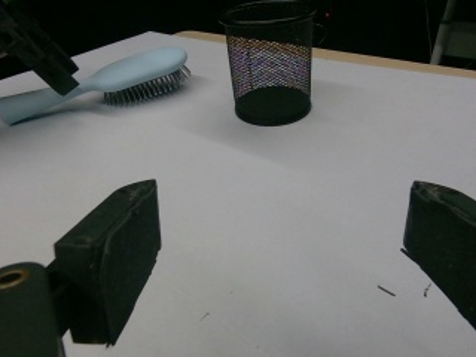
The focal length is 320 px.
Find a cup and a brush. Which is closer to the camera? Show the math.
Cup: pixel (268, 26), depth ≈ 26.3 cm
Brush: pixel (150, 73), depth ≈ 37.0 cm
Comparison: 26.3 < 37.0
Closer to the camera: cup
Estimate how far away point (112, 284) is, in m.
0.065
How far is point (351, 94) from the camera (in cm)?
36.6
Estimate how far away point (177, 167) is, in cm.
28.4
